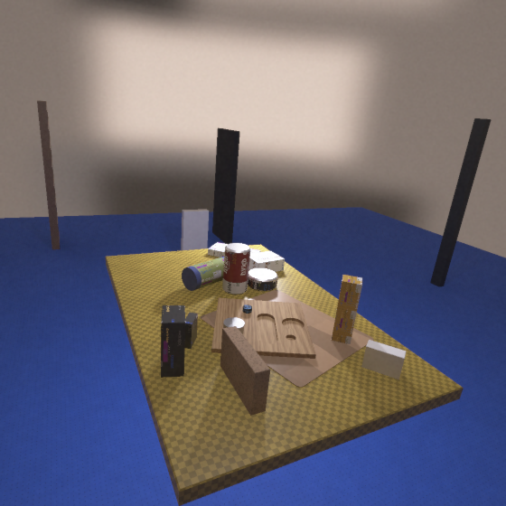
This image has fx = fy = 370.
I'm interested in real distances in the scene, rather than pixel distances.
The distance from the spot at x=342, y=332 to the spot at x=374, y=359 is 97 mm.
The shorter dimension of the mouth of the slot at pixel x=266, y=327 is 40 mm.
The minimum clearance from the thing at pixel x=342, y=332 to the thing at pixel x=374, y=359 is 52 mm.
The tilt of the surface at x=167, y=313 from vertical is 90 degrees.
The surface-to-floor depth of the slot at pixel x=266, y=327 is 7 mm.
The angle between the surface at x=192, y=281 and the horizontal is 90 degrees.
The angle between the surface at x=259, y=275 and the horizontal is 2 degrees.
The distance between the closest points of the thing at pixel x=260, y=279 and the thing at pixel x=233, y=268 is 9 mm.
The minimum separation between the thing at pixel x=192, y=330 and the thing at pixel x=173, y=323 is 24 mm.
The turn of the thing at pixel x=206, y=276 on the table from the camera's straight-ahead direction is 40 degrees.
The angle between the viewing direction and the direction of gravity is 70 degrees.
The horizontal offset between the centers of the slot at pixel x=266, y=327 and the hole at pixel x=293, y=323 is 65 mm.
